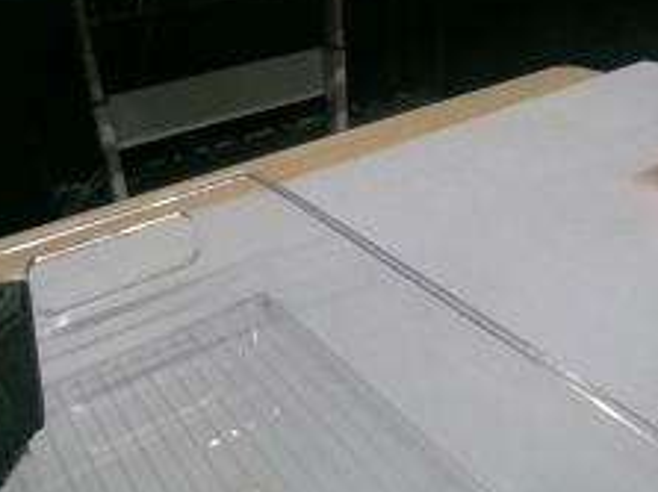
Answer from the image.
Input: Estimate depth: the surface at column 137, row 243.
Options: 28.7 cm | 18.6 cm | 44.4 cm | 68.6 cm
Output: 44.4 cm
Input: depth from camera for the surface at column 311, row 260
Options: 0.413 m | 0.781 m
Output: 0.413 m
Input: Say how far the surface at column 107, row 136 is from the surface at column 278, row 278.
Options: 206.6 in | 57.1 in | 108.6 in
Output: 57.1 in
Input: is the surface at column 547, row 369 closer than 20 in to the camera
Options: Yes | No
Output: Yes
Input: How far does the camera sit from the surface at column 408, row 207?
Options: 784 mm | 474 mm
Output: 474 mm
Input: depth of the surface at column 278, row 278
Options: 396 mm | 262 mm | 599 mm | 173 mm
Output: 396 mm
